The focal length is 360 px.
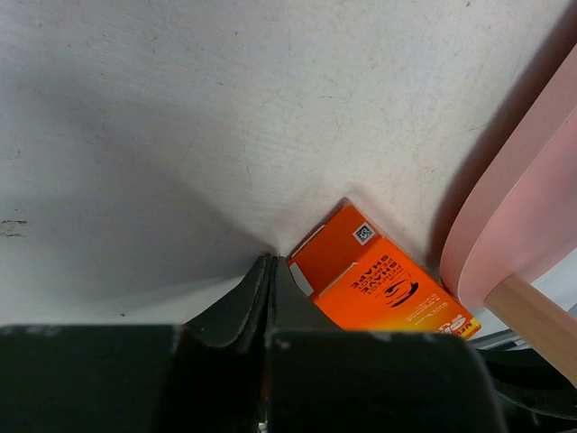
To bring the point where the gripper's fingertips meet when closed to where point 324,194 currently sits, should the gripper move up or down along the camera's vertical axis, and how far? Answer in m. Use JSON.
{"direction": "up", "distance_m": 0.028}

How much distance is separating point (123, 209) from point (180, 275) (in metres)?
0.037

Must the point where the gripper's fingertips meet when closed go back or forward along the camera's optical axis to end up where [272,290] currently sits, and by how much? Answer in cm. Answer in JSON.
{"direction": "back", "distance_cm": 4.6}

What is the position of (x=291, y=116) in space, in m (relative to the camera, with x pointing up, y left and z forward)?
(0.033, -0.002, 0.113)

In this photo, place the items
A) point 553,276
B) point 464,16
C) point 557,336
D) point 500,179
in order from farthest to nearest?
point 553,276, point 557,336, point 500,179, point 464,16

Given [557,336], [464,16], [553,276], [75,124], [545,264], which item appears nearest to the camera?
[75,124]

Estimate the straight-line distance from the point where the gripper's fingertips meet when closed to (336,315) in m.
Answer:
0.036

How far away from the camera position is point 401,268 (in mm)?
155

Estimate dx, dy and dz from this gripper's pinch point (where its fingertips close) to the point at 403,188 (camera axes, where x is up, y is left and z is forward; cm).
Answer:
(3.2, -6.0, 1.7)

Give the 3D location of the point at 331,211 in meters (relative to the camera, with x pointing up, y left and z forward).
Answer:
(0.004, -0.019, 0.152)

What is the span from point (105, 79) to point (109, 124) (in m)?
0.011

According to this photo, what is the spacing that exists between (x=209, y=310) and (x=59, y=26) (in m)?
0.070

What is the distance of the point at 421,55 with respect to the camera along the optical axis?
4.84 inches

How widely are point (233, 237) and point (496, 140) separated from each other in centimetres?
14.3

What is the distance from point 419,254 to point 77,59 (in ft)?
0.647

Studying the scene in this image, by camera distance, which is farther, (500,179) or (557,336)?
(557,336)

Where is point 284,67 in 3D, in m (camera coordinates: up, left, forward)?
(0.044, 0.001, 0.102)

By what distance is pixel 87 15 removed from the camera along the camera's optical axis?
74 mm

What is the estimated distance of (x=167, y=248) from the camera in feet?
0.400

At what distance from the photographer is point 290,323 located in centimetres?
7.8

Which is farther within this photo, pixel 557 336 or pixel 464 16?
pixel 557 336

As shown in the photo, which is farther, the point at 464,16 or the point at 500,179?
the point at 500,179

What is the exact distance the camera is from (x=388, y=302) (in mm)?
167

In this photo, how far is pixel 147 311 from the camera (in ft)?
0.449

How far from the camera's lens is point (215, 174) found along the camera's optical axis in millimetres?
113

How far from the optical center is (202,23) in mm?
85
